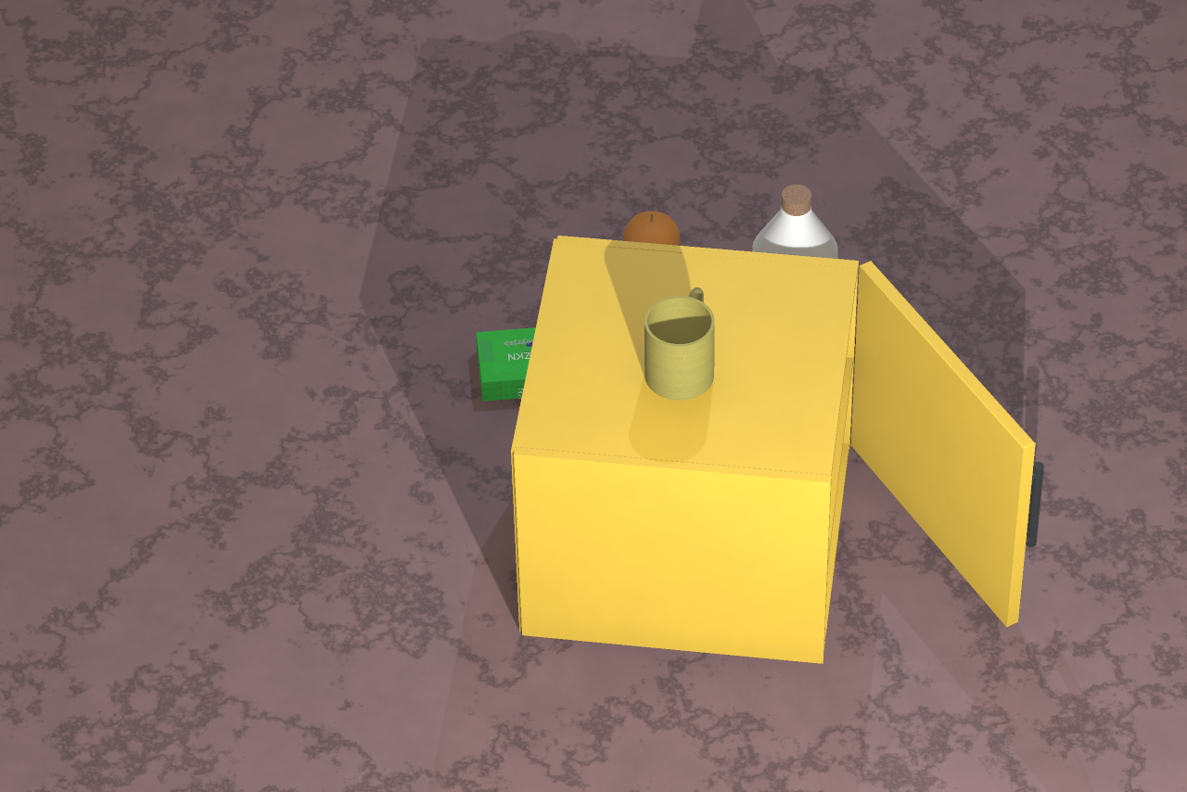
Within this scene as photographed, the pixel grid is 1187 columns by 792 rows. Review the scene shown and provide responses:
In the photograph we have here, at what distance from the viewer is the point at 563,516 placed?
386.9cm

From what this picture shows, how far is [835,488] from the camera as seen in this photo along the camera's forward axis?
12.969 feet

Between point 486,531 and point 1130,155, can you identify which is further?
point 1130,155

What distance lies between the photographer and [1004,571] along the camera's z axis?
3.957 metres

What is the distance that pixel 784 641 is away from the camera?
3963 mm

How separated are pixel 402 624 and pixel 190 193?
0.687 m

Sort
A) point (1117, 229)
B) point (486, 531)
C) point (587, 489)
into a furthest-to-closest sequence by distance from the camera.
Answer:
point (1117, 229), point (486, 531), point (587, 489)

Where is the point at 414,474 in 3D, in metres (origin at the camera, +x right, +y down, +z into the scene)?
(-0.188, 0.083, 4.165)

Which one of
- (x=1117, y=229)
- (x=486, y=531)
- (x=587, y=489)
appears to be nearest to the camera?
(x=587, y=489)

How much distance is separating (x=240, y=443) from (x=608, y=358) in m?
0.500

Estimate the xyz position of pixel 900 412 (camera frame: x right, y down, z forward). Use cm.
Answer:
(31.4, 1.7, 403.1)

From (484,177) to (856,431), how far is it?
0.586 meters

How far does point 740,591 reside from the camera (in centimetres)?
391.6

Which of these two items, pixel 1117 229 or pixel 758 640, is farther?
pixel 1117 229

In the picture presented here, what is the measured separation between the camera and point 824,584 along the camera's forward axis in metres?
3.891

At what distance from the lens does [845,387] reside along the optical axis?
404.7 centimetres

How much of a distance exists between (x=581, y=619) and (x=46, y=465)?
24.45 inches

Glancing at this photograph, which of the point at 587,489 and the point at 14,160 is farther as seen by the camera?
the point at 14,160

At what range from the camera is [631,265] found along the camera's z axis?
13.078 ft

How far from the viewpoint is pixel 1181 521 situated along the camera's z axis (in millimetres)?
4103

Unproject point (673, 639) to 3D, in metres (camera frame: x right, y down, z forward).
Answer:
(0.081, 0.246, 3.985)

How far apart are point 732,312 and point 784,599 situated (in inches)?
11.45

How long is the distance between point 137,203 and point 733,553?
3.102ft
